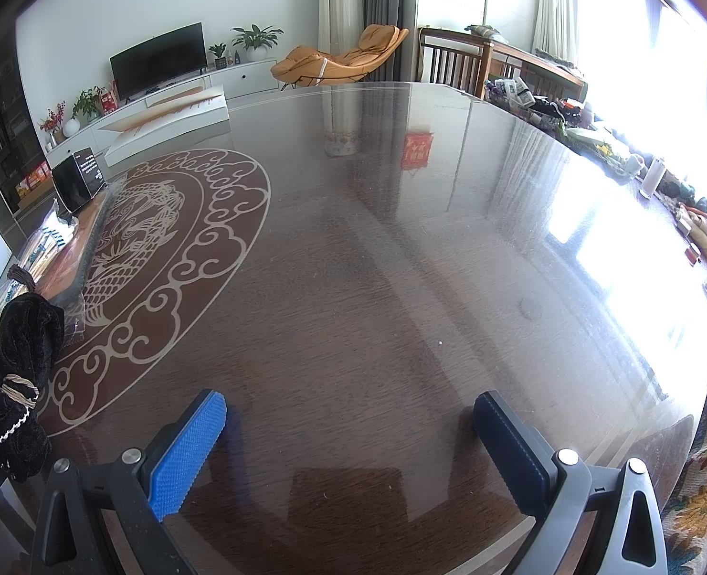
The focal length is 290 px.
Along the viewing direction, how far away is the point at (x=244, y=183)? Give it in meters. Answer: The depth is 0.222 m.
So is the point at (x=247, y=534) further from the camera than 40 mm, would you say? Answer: Yes
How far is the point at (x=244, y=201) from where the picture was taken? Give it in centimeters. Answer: The depth is 20.3 cm.
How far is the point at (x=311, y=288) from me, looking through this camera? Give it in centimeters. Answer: That's 15.0 cm.
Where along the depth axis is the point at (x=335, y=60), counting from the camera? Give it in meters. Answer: I'd say 1.615 m.
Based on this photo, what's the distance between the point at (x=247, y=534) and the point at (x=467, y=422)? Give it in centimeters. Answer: It comes to 9.9 cm.
